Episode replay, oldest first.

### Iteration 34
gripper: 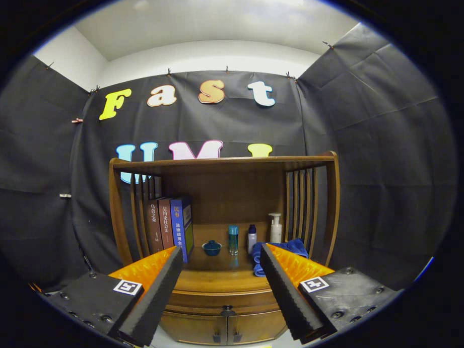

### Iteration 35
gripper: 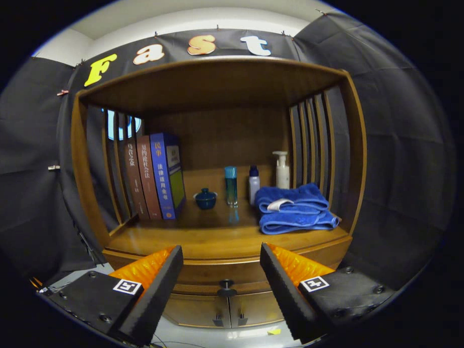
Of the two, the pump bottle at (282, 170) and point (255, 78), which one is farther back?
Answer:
The pump bottle at (282, 170)
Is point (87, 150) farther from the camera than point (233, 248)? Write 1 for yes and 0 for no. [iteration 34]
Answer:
1
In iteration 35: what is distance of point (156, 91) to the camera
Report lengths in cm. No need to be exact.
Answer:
About 29cm
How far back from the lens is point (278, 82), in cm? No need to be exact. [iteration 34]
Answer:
About 134cm
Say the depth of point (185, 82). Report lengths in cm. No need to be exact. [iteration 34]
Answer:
About 118cm
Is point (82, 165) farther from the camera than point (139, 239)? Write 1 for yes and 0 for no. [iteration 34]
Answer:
1
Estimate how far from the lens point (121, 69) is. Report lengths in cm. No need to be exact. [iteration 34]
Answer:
About 116cm
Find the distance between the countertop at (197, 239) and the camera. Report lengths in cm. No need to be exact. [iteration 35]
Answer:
About 32cm
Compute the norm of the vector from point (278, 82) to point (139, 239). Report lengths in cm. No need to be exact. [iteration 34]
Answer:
About 173cm
